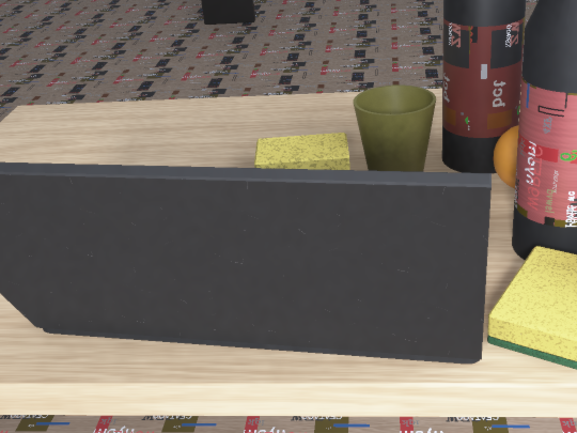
the laptop at 239,254 depth from viewpoint (centimetres): 45.7
the sponge at 555,307 depth from viewpoint (centimetres): 54.3
the cup at 394,132 depth from viewpoint (centimetres): 75.1
the spot at 170,297 depth from viewpoint (centimetres): 52.4
the spot at 421,309 depth from viewpoint (centimetres): 48.1
the spot at 105,211 depth from viewpoint (centimetres): 43.8
estimated depth of the spot at 524,324 (centimetres): 53.2
the spot at 437,154 depth (from camera) (centimetres): 83.4
